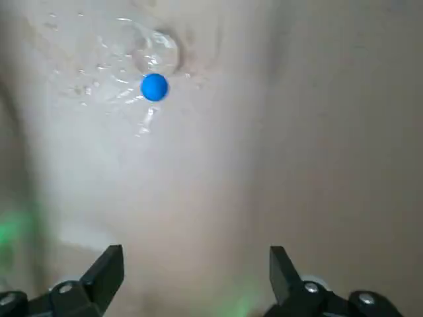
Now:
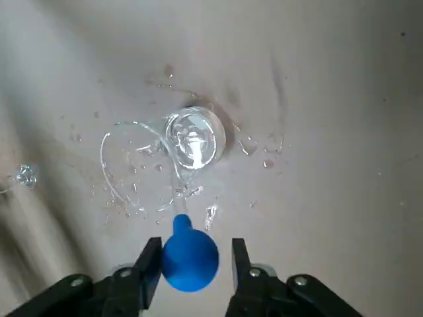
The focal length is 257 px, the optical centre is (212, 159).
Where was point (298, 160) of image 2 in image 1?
[217, 87]
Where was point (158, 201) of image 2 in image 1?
[113, 95]
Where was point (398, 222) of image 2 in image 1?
[258, 134]
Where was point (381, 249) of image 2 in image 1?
[246, 150]
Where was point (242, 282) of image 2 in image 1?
on the gripper
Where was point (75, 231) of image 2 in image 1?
[22, 109]
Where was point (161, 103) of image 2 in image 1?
[139, 22]
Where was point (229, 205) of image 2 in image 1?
[166, 108]
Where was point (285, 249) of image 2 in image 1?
[195, 144]
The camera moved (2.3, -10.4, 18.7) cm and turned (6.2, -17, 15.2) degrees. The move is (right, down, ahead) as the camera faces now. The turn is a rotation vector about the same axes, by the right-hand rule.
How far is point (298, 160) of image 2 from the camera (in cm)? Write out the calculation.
In image 1: (217, 87)
Lens distortion: small
Without the rotation = (217, 87) rotated by (-6.2, 17, -15.2) degrees = (278, 105)
Parallax in y = 105 - 160 = -55 px
Pixels from centre = 105 - 159 = -54 px
Depth = (focal length * move down - pixels from centre * move ahead) / parallax = (257 * (-10.4) - (-54) * 18.7) / (-55) = (-2672.8 - (-1009.8)) / (-55) = -1663 / (-55) = 30.2 cm
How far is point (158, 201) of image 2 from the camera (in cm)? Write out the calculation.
In image 1: (113, 95)
Lens distortion: small
Without the rotation = (113, 95) rotated by (-6.2, 17, -15.2) degrees = (185, 143)
Parallax in y = 143 - 201 = -58 px
Pixels from centre = 143 - 159 = -16 px
Depth = (focal length * move down - pixels from centre * move ahead) / parallax = (257 * (-10.4) - (-16) * 18.7) / (-58) = (-2672.8 - (-299.2)) / (-58) = -2373.6 / (-58) = 40.9 cm
